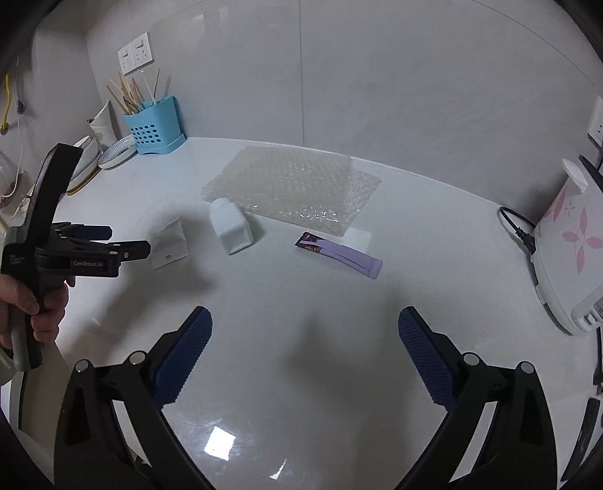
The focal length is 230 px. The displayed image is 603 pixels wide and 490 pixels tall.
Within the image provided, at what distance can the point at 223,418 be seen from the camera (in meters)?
0.16

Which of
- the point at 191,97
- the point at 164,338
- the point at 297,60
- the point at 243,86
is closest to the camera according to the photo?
the point at 164,338

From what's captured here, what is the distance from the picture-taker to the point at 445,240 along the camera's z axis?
28.4cm

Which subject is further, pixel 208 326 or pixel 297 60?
pixel 297 60

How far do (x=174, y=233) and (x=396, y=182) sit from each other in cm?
35.7

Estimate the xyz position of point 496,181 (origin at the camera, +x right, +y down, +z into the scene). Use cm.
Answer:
(33.7, -11.5, 29.9)

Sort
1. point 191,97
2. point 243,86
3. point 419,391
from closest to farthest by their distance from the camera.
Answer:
point 419,391
point 243,86
point 191,97

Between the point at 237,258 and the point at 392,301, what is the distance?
18.6 centimetres

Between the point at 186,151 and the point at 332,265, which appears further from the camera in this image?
the point at 186,151

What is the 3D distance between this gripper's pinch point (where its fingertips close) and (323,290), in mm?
120

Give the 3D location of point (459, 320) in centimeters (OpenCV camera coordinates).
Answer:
(17.6, 8.6, 21.5)

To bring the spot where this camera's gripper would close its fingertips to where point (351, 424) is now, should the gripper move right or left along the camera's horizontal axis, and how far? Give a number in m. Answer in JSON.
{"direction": "right", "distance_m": 0.040}

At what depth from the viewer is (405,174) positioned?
1.215ft

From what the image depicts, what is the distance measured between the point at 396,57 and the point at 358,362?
1.281 ft

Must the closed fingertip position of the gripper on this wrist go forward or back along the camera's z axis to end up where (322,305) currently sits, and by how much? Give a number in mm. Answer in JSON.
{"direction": "forward", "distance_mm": 108}

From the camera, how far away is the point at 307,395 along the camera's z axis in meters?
0.18

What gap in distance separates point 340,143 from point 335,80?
119 millimetres

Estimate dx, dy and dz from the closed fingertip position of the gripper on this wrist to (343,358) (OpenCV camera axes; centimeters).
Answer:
(3.4, 7.1, 7.4)

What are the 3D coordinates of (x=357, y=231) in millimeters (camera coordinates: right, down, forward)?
(66, -19, 296)

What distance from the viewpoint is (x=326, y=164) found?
38.4 centimetres

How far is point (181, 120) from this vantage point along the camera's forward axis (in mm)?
463

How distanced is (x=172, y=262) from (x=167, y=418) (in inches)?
7.74

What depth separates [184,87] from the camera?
38.3cm

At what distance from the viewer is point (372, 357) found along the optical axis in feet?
0.66

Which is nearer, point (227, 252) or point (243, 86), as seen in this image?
point (227, 252)

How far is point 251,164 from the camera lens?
39.4 centimetres

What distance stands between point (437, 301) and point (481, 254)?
0.12 m
